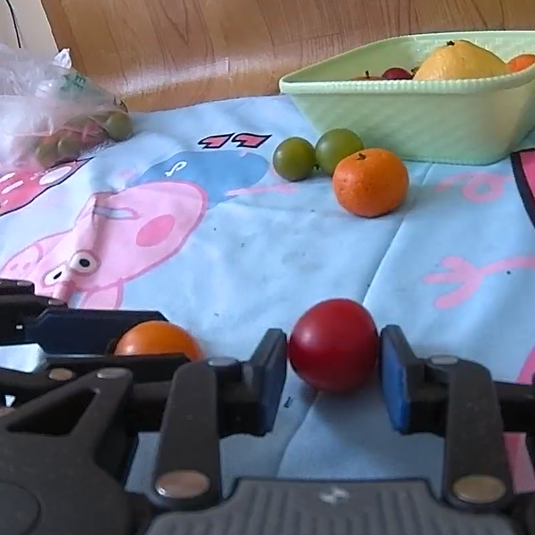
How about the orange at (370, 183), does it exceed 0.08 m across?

no

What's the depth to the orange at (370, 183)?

0.245 m.

